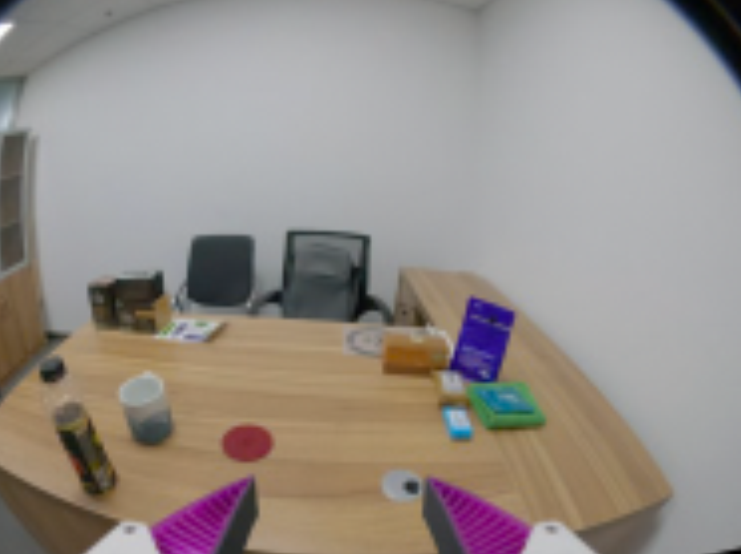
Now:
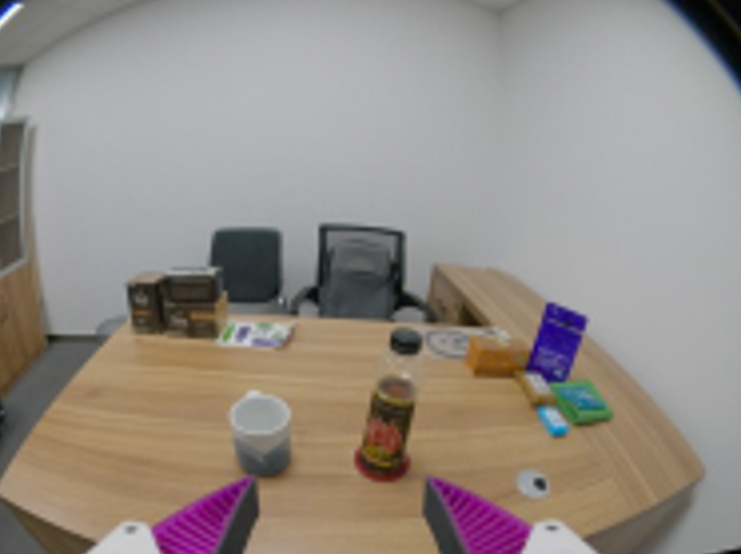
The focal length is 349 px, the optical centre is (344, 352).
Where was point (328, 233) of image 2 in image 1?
[295, 238]
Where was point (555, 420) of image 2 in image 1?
[459, 421]
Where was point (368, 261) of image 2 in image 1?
[329, 264]
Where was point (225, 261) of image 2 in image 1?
[199, 266]
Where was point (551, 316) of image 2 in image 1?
[474, 312]
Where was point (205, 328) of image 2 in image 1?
[146, 324]
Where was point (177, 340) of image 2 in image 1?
[125, 335]
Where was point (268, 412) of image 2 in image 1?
[149, 389]
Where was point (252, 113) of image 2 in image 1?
[230, 125]
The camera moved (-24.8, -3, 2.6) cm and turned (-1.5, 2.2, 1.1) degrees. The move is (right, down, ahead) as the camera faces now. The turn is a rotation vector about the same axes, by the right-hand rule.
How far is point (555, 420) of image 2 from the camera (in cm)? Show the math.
Match in image 1: (459, 421)
Lens distortion: too large to triangulate
Depth ≈ 62.5 cm
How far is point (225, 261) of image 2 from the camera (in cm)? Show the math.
Match in image 1: (199, 266)
Lens distortion: too large to triangulate
Depth ≈ 168.9 cm
